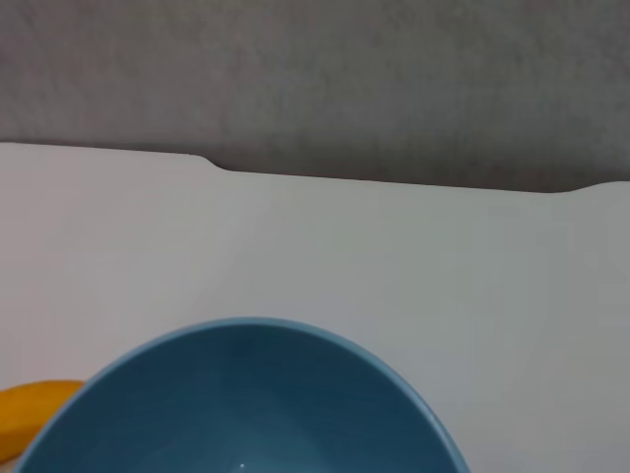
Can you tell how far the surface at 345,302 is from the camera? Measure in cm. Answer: 44.6 cm.
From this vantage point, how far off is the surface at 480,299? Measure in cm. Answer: 42.7 cm.
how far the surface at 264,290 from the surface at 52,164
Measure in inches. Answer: 15.0 in.
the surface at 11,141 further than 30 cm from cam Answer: Yes.
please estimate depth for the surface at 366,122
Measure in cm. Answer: 56.6 cm.
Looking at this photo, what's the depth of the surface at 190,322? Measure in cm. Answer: 45.5 cm.
